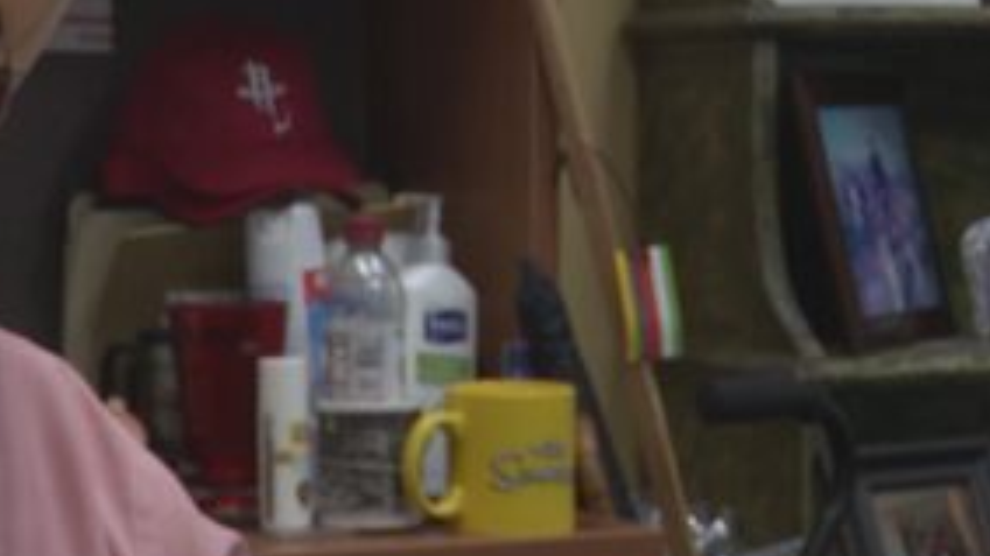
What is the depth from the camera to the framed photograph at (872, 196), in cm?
318.8
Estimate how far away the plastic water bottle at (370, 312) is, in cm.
268.9
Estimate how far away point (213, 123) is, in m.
2.986
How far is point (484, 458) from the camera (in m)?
2.637
